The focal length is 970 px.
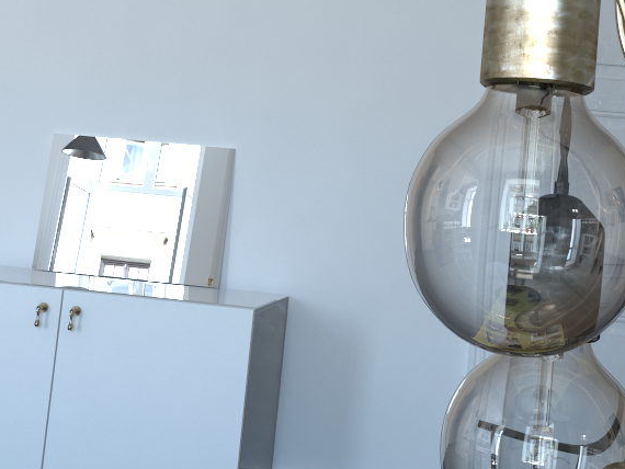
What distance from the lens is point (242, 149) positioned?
3.54m

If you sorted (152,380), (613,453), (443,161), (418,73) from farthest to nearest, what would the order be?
(418,73), (152,380), (613,453), (443,161)

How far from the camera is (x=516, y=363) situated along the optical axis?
13.6 inches

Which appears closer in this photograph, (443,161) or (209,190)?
(443,161)

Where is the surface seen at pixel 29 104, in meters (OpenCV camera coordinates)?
(-1.06, -0.49, 3.68)

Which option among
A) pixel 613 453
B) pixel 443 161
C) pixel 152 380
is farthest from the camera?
pixel 152 380

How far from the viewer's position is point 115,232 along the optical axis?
141 inches

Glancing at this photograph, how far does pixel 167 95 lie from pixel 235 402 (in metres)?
1.22

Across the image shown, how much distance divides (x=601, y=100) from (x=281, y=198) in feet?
3.95

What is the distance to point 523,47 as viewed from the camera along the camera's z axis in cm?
28

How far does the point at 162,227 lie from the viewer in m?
3.56

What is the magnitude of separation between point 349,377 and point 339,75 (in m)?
1.08

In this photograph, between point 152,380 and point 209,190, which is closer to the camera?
point 152,380

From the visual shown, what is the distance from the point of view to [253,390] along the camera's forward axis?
8.33 meters

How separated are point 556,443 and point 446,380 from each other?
3154 mm

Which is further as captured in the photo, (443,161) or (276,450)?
(276,450)

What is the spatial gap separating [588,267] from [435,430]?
3.26 meters

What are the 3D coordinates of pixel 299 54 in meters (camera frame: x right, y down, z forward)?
(-0.05, -0.66, 3.50)

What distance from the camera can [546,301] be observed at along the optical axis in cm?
26

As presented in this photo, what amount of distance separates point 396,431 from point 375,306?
1.43 feet

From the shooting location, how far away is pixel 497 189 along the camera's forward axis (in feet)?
0.86

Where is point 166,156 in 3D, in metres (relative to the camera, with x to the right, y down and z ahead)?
(-0.54, -0.29, 3.58)

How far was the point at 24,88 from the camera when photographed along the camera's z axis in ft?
12.1
